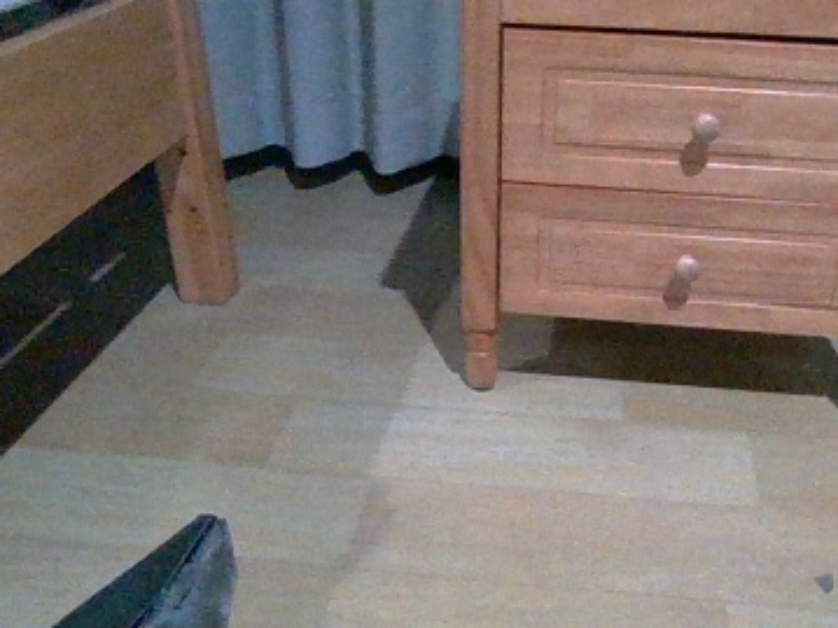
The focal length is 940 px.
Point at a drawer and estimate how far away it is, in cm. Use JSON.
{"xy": [650, 113], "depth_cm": 82.7}
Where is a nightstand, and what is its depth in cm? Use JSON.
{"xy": [717, 80], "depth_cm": 80.7}
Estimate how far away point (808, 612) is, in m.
0.76
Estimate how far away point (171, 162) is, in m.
1.06
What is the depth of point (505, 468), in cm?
91.5
